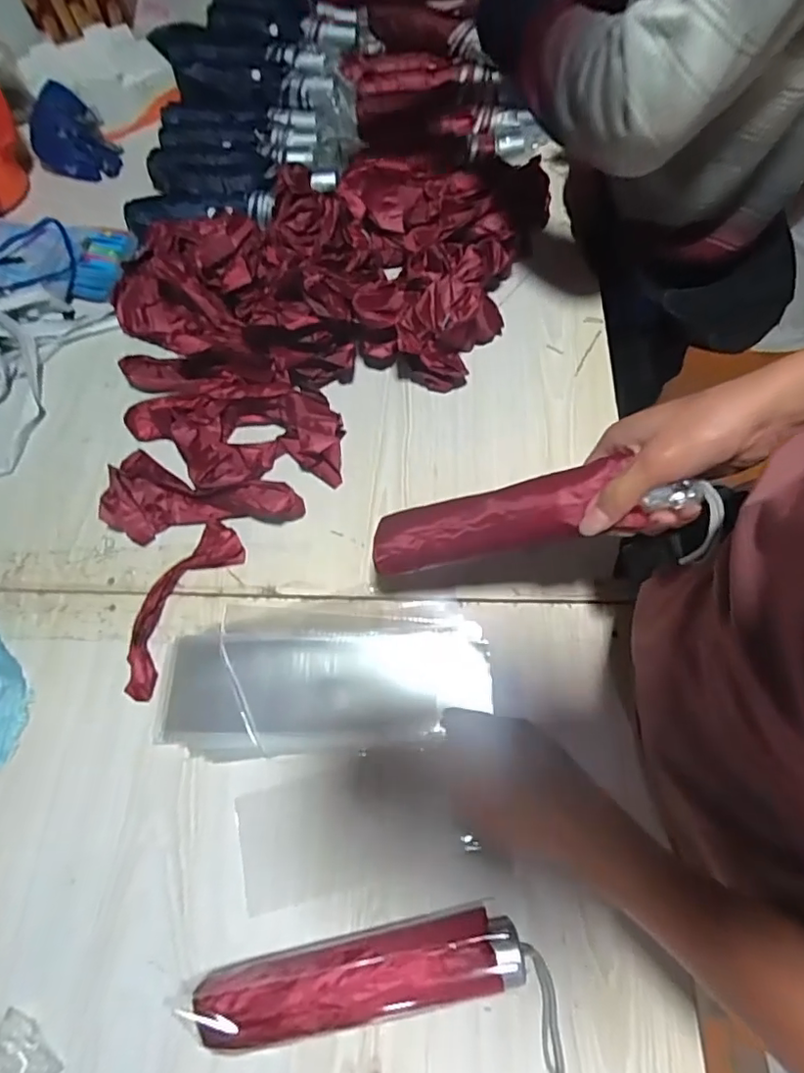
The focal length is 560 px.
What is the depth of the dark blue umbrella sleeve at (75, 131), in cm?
83.6
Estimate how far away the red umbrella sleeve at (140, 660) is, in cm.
56.1
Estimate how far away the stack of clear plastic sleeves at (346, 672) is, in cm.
53.0
